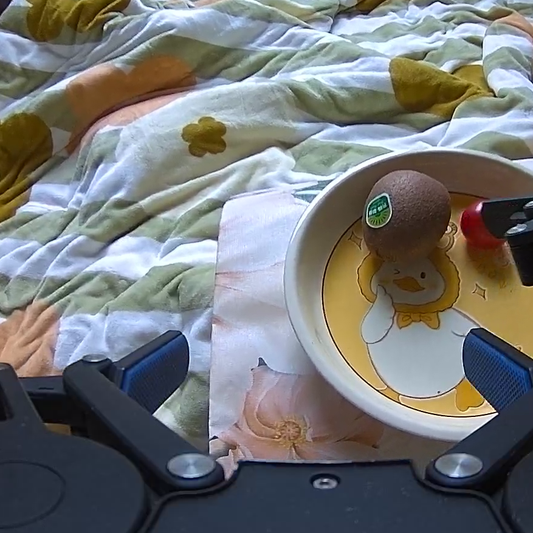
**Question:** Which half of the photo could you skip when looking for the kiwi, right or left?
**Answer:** left

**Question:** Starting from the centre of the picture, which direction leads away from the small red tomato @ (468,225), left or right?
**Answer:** left

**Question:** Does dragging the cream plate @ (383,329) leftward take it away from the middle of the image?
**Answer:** no

